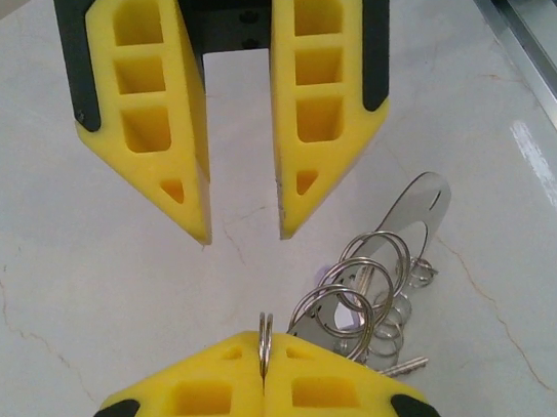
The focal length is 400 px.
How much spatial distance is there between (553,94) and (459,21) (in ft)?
0.285

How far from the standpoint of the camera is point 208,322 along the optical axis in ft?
0.953

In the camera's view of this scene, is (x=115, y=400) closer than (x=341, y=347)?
Yes

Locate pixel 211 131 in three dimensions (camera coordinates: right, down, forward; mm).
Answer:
(-58, -67, 348)

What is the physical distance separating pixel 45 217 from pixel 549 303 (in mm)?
417

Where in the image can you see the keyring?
[265,331]

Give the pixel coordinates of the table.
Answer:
(54,267)

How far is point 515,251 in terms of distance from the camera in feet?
0.775

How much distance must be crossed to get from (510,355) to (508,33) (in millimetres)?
211

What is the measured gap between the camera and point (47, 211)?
1.289 feet

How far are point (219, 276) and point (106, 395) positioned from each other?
0.417ft

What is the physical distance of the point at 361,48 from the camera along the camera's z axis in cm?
9.0

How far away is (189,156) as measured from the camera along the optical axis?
9.1 cm

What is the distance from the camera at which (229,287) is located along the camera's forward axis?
29.3 centimetres

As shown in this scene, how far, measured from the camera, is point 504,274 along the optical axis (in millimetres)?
235

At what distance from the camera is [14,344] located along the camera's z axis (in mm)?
351

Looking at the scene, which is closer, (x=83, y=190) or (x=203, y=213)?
(x=203, y=213)

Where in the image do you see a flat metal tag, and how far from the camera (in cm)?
(415, 204), 26.5 cm

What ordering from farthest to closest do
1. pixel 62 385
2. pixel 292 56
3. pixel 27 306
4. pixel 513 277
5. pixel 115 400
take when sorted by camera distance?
pixel 27 306 > pixel 62 385 > pixel 513 277 > pixel 292 56 > pixel 115 400

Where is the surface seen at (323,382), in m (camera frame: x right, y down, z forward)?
(0.008, 0.031, 0.072)
